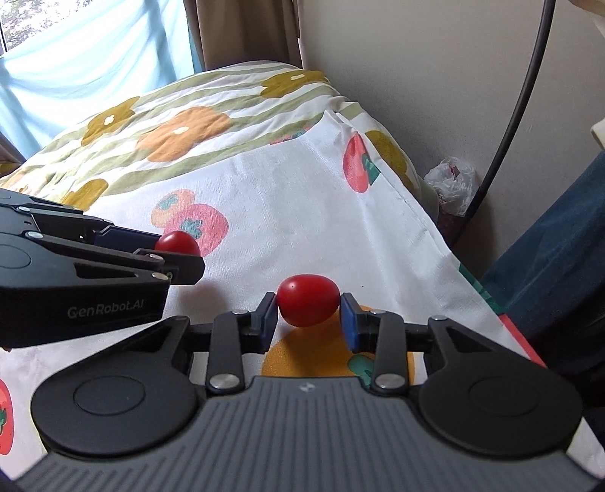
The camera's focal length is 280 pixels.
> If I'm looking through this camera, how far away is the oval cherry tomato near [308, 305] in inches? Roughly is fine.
5 in
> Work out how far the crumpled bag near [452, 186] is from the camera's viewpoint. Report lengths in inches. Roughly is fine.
24 in
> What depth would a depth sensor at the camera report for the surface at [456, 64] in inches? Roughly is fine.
20 in
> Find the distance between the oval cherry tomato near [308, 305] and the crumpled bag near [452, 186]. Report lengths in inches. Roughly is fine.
24 in
